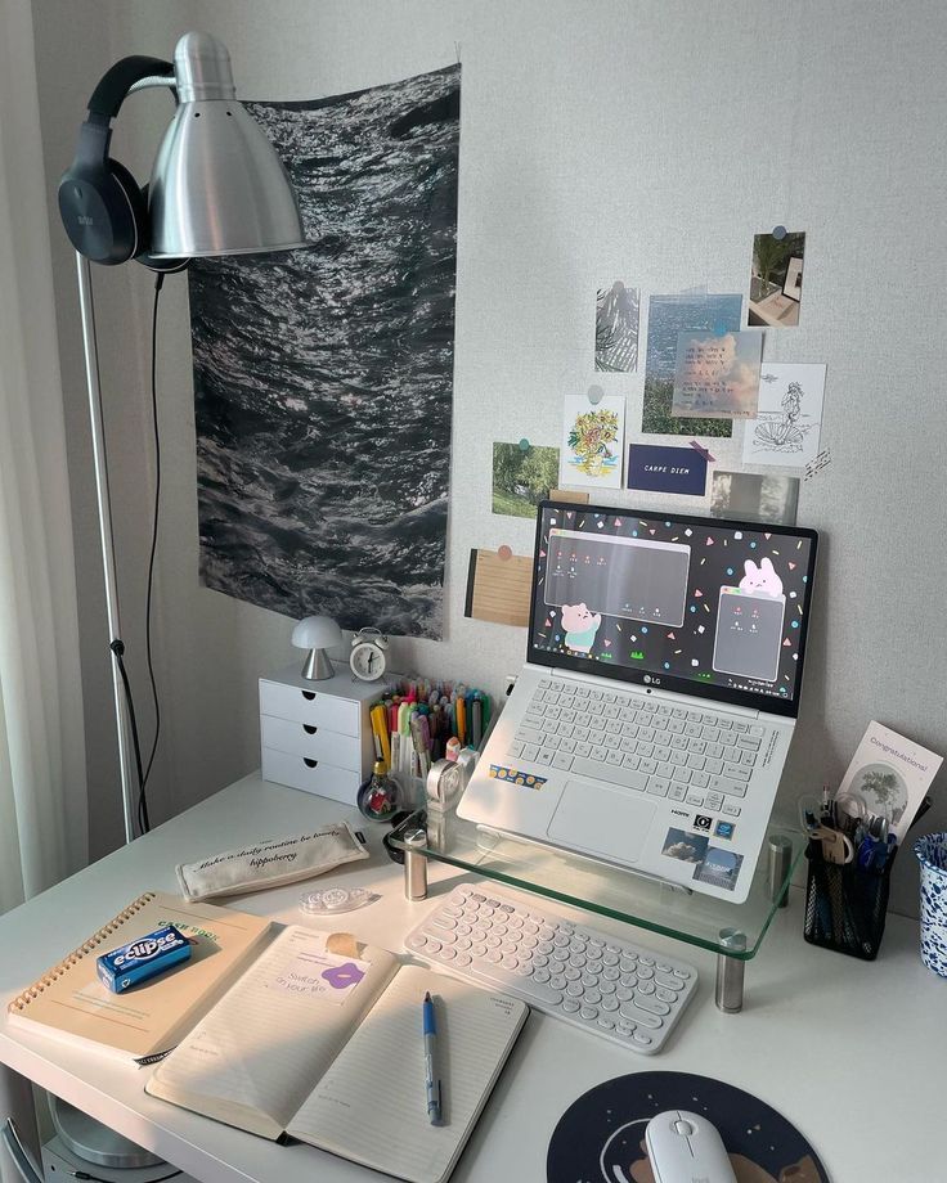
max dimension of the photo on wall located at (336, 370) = 2.1 feet.
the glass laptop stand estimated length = 1.3 feet.
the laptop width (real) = 0.9 feet.
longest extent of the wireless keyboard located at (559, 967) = 0.8 feet.
